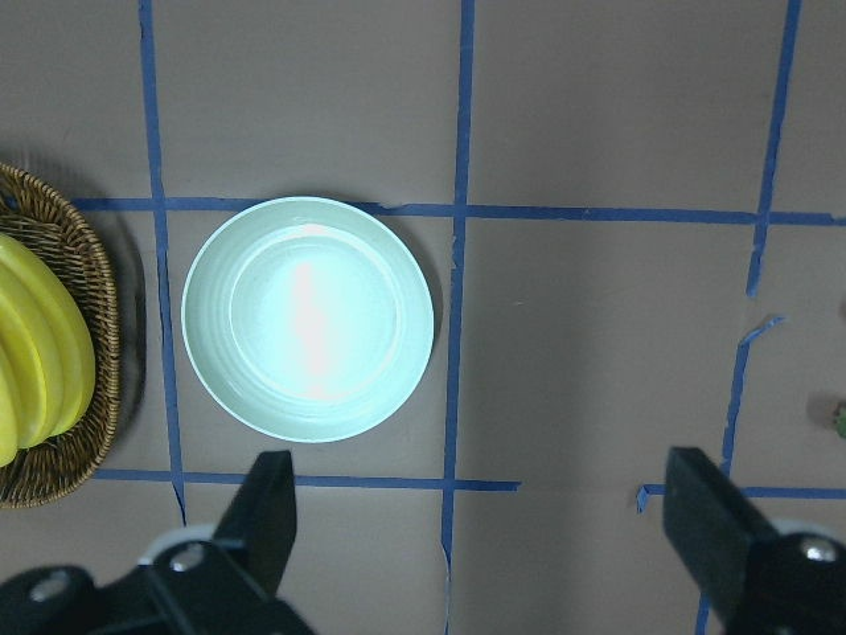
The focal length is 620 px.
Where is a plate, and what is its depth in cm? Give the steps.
Location: (309, 320)
Edge pixels: (183, 319), (432, 319)
Apparent span = 432 - 183 = 249 px
True span ≈ 19.6 cm
Distance = focal length × true span / apparent span = 620 × 19.6 / 249 = 48.8 cm
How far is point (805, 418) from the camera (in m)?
0.522
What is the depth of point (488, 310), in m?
0.503
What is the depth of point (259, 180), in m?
0.482
